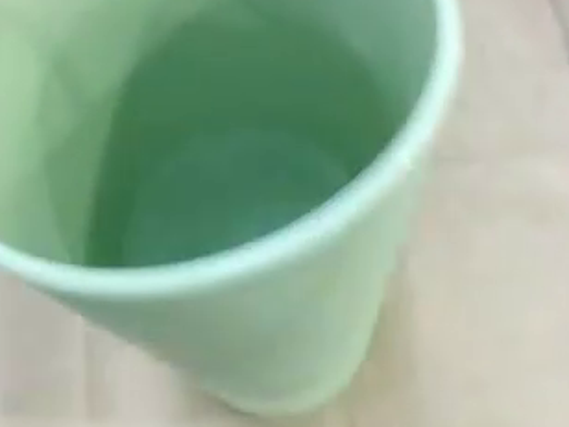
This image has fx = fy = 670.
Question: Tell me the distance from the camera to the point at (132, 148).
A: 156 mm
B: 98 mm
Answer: A

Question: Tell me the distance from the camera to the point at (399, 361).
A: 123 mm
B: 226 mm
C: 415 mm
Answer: B

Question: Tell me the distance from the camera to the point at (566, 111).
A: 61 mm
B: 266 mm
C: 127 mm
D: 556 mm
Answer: B

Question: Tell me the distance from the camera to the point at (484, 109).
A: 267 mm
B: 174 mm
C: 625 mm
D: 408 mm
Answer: A

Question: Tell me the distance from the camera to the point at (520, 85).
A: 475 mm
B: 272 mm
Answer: B

